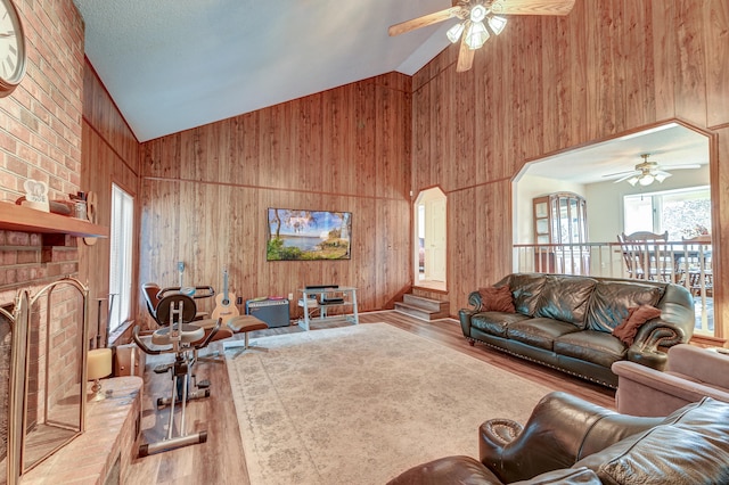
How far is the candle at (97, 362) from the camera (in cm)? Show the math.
Edges: (99, 348), (99, 379)
True span ≈ 19.2 cm
Apparent span = 379 - 348 = 31 px
Focal length ≈ 310 px
Distance from the camera = focal length · true span / apparent span = 310 · 19.2 / 31 = 192.0 cm
